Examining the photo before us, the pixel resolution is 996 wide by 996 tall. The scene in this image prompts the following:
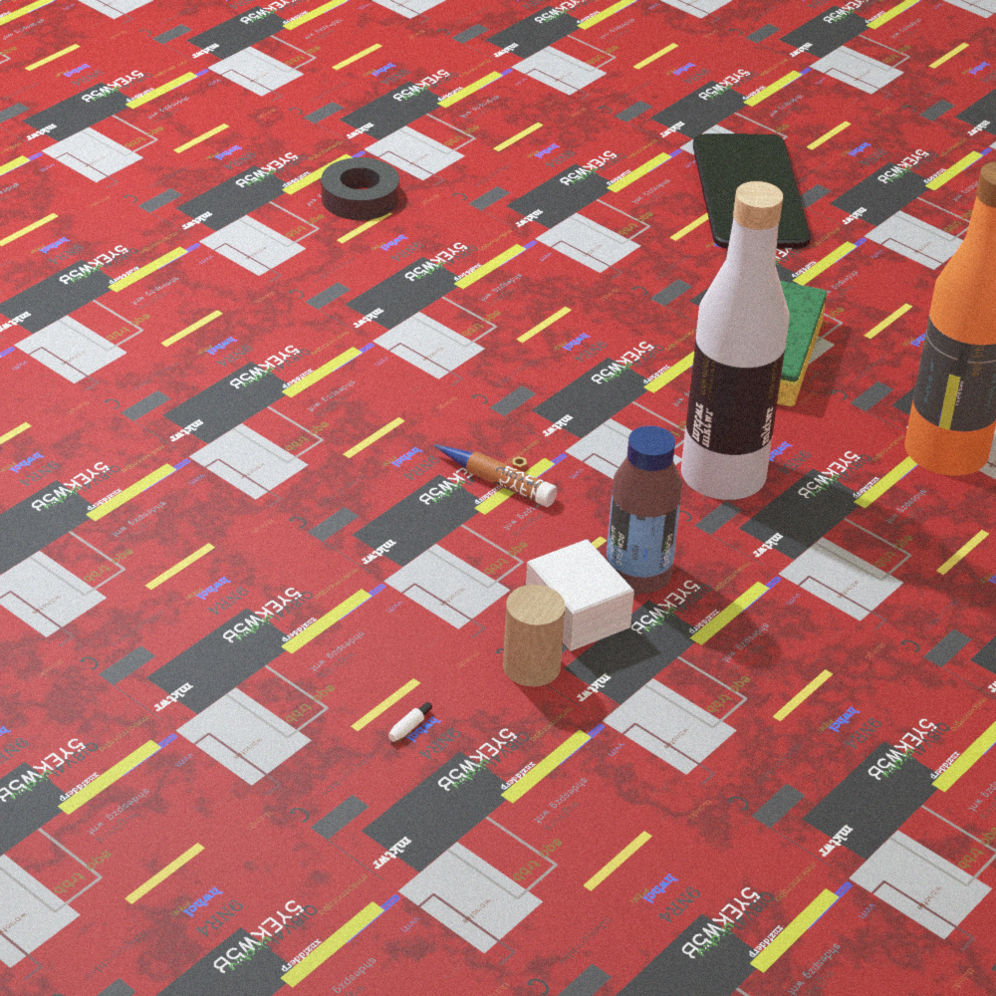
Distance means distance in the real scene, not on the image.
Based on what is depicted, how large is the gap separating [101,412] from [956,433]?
0.602m

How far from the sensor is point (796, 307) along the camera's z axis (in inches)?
69.71

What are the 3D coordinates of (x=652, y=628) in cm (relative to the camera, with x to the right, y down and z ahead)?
(10.0, 8.5, 154.5)

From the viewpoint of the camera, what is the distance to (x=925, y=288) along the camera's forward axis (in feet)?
6.058

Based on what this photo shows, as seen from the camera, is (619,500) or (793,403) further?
(793,403)

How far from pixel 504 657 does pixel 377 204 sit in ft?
1.688

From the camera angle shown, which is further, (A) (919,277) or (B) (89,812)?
(A) (919,277)

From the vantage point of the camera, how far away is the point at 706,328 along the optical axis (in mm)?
1568

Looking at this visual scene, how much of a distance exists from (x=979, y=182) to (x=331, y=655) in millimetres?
520

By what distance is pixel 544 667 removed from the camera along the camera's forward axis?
4.894 ft

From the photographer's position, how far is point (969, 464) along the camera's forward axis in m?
1.670

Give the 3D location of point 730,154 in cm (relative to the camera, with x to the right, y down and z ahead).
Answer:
(19.2, -28.3, 196.7)

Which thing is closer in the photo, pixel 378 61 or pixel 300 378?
pixel 300 378

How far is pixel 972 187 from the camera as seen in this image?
1958 millimetres

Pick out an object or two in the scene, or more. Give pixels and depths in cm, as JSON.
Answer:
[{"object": "block", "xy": [585, 593], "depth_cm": 151.6}, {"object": "bottle", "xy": [645, 511], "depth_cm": 152.3}]

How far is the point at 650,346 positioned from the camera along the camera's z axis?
1777mm

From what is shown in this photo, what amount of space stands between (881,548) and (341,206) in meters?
0.539

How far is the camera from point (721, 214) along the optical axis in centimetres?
189.9
